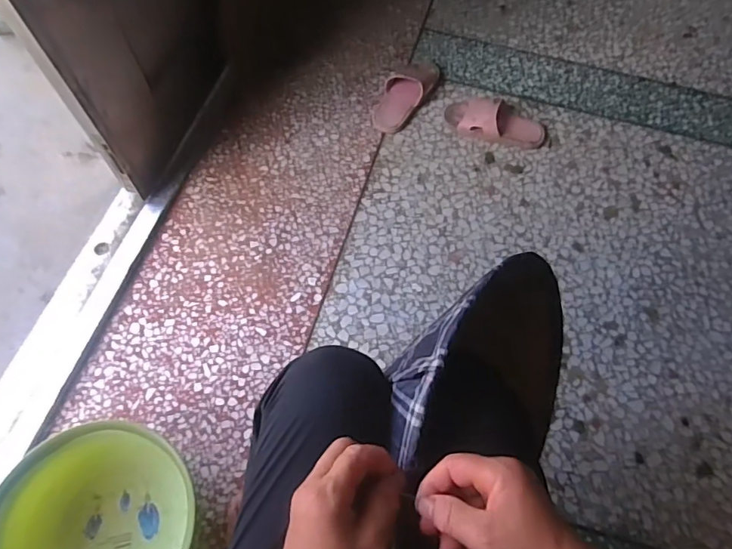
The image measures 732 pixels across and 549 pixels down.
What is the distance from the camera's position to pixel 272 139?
1.04 metres

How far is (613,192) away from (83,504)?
1068 mm

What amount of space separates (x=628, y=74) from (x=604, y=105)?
0.13 metres

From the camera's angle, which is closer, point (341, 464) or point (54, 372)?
point (341, 464)

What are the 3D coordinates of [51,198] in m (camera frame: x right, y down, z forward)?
(-0.614, -0.150, 0.995)

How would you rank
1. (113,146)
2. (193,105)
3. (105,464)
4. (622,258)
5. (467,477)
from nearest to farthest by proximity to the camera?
(467,477) → (105,464) → (113,146) → (622,258) → (193,105)

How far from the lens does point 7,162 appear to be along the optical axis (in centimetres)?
103.0

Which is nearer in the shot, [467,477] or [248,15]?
[467,477]

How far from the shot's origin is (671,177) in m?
1.01

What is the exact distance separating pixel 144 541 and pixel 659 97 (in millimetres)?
1309

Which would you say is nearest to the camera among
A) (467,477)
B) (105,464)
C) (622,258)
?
(467,477)

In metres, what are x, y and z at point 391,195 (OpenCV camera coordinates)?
(0.052, -0.159, 0.989)

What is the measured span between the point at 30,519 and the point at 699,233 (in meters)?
1.21

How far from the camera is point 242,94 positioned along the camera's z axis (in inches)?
44.17

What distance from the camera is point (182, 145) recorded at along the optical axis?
40.68 inches

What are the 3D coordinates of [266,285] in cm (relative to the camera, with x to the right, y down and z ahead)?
(-17.8, 2.0, 90.1)

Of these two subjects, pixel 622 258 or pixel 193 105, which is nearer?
pixel 622 258

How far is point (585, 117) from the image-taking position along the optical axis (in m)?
1.08

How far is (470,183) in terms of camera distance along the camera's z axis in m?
1.00

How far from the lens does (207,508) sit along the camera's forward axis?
0.75m

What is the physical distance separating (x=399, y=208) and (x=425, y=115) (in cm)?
24.7

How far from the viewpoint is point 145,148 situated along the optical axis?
92.2 centimetres

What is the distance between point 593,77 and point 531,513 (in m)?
1.10
